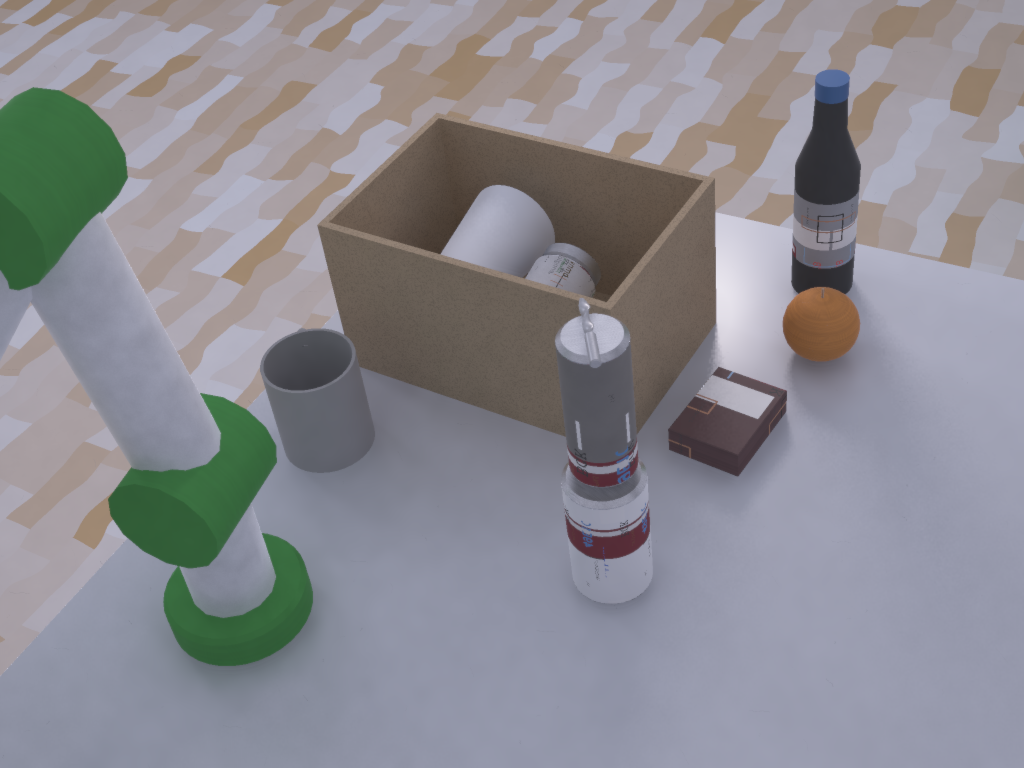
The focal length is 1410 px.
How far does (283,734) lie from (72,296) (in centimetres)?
38.0

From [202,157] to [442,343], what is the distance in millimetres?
1921

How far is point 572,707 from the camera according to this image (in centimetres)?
107.2

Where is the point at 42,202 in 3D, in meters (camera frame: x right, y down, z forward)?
(-0.287, -0.111, 0.862)

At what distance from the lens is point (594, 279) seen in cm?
131.1

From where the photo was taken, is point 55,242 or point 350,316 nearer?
point 55,242

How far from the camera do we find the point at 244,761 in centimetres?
106.8

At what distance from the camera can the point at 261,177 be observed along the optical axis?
9.763 feet

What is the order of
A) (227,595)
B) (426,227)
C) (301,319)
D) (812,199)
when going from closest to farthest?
(227,595), (812,199), (426,227), (301,319)

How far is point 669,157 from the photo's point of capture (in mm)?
2868

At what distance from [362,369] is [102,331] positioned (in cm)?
46.1

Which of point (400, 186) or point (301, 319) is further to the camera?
point (301, 319)

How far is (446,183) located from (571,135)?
5.167ft

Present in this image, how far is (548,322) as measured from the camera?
1.20 metres

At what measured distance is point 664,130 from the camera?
2943mm

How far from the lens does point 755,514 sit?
1194mm

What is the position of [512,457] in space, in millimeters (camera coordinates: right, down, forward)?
(0, 66, 1274)
